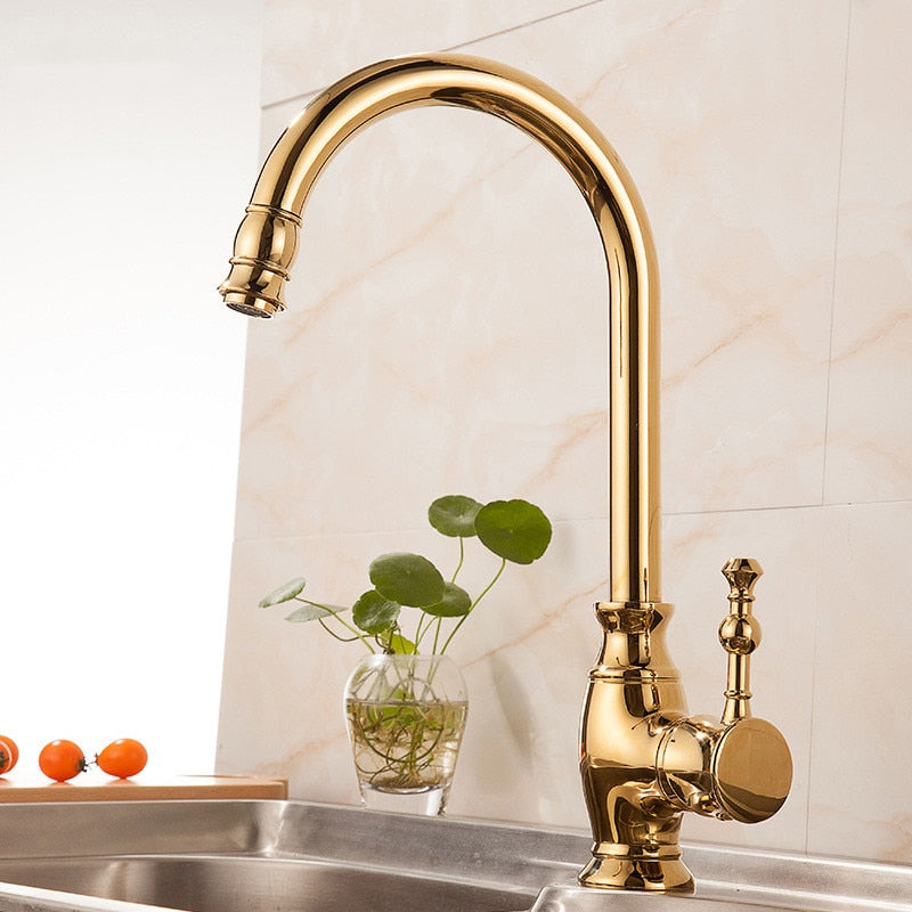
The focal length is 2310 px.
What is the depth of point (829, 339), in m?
1.169
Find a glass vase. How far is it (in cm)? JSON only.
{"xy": [406, 730], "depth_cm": 123.5}
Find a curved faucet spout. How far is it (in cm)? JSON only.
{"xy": [608, 213], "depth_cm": 102.4}
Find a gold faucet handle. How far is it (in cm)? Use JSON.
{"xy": [747, 735], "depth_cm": 95.0}
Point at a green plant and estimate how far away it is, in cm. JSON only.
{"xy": [424, 579], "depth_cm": 124.0}
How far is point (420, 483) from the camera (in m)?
1.379
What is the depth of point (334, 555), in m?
1.429
